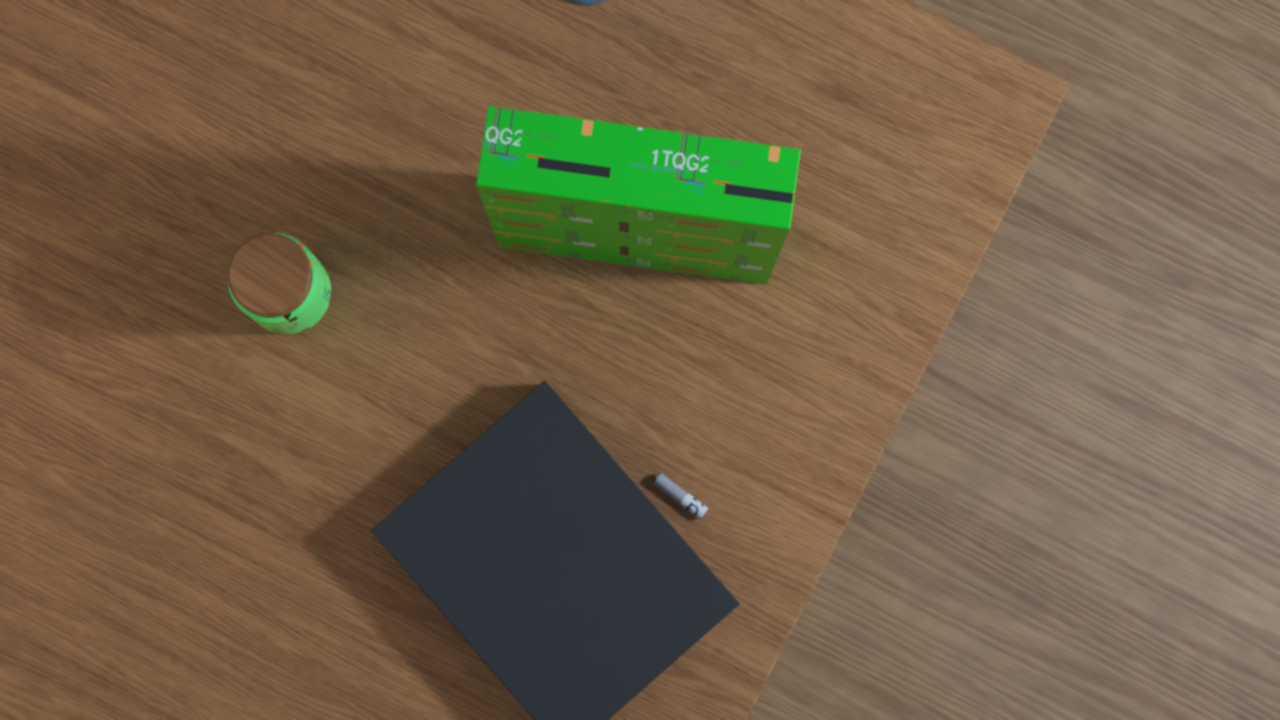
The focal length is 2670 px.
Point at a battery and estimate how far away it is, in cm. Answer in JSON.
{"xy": [680, 496], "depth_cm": 197.6}
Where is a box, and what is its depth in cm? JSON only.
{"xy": [636, 194], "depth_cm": 170.6}
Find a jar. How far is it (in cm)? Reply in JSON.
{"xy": [279, 283], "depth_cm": 189.1}
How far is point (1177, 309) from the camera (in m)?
2.732
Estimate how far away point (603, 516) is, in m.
1.947
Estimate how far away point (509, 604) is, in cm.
194.1
